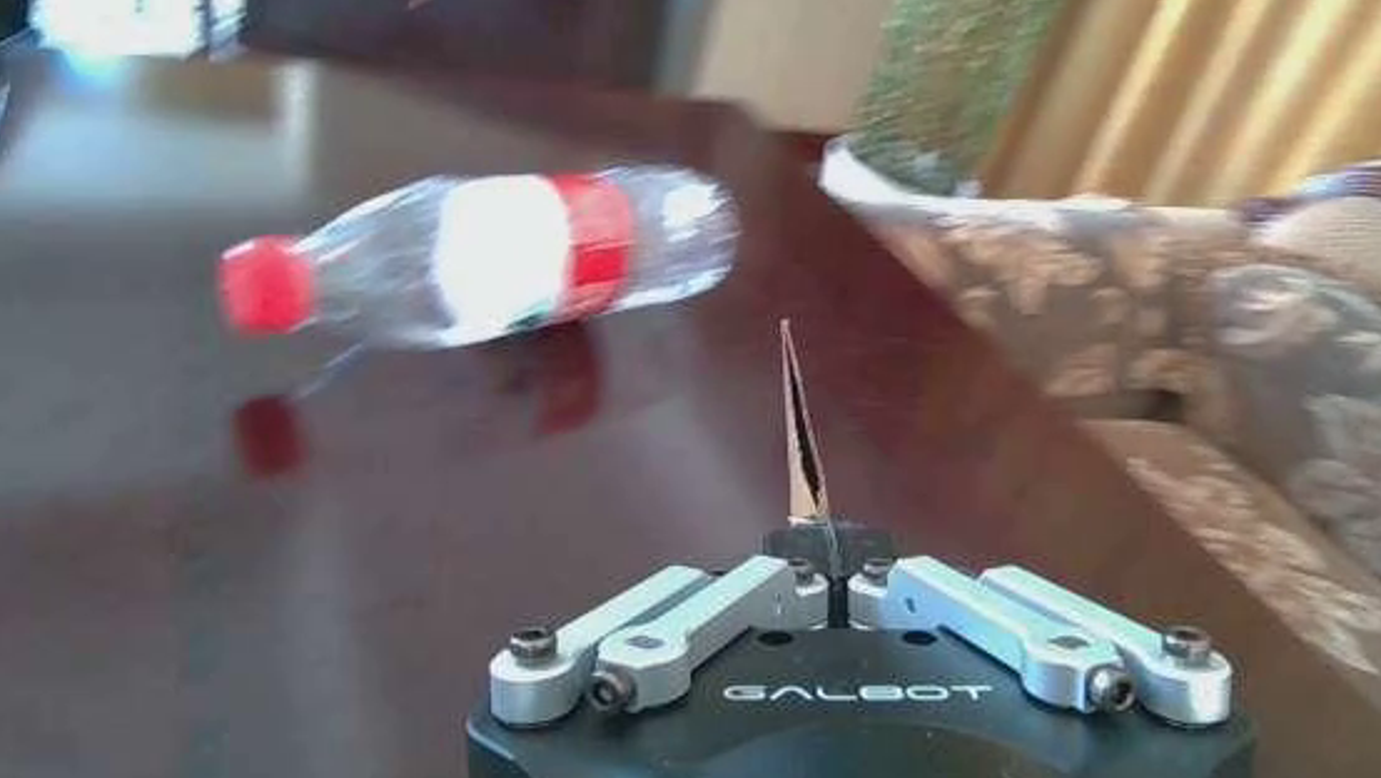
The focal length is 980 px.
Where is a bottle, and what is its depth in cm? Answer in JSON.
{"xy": [447, 263], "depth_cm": 36.0}
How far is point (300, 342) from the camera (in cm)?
37.7
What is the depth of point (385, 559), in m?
0.301
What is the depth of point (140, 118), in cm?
49.2
